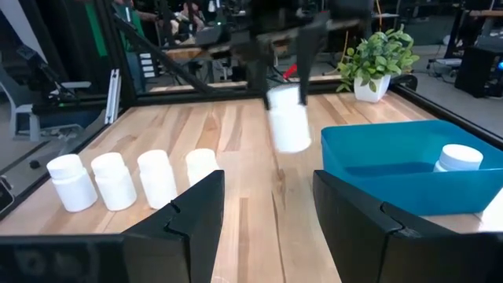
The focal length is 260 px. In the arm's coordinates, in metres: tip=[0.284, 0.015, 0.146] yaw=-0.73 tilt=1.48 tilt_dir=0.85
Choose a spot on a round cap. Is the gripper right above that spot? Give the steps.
Round cap: pixel (65, 166)
Where the gripper would land: below the picture
Gap right in the picture: about -0.257 m
Gap up in the picture: about 0.185 m
Picture right, in the arm's axes = (cos(yaw), sin(yaw)) = (cos(-0.73), sin(-0.73)) = (0.745, -0.667)
Picture up, in the arm's axes = (-sin(yaw), cos(yaw)) = (0.667, 0.745)
Move = gap right * picture right + gap up * picture up = -0.257 * (0.745, -0.667) + 0.185 * (0.667, 0.745) = (-0.068, 0.309) m
Target = tip + move = (0.284, 0.015) + (-0.068, 0.309) = (0.216, 0.324) m
Distance to move = sqrt((-0.068)^2 + 0.309^2) = 0.316 m
Lined up (within 0.02 m)? 0.316 >= 0.02, so no
